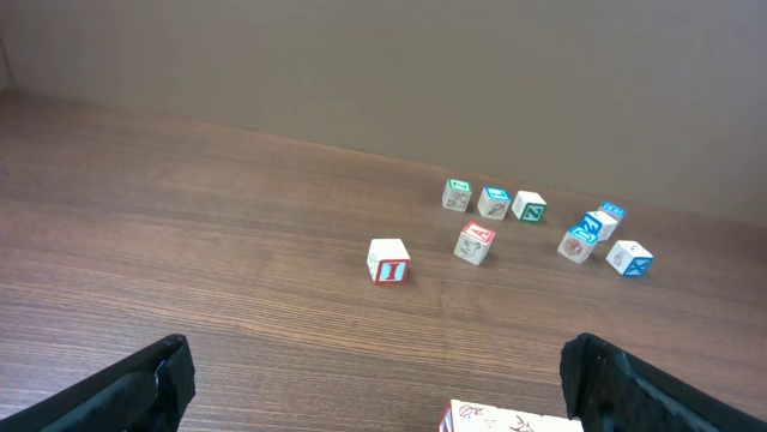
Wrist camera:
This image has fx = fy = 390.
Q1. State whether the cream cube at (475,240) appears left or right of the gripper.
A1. right

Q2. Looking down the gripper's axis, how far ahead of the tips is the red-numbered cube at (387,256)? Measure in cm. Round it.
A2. 23cm

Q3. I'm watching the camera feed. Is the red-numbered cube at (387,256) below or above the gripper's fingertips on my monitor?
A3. above

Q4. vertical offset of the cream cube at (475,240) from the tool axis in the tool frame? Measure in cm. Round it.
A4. down 13cm

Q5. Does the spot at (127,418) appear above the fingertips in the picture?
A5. no

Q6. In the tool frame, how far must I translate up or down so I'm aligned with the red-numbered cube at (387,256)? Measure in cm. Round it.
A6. down 11cm

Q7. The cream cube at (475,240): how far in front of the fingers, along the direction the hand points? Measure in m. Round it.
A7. 0.28m

